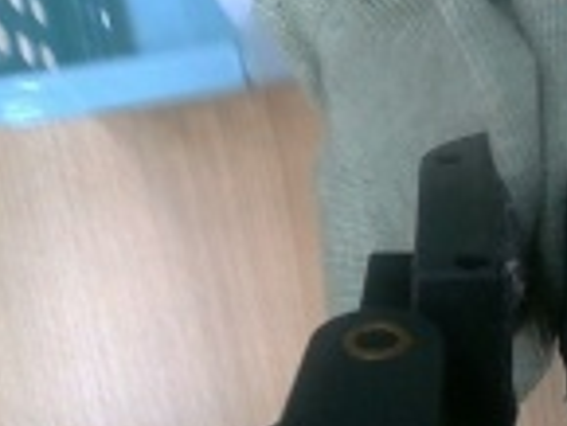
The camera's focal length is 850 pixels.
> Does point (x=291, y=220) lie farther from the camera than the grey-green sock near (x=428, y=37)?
Yes
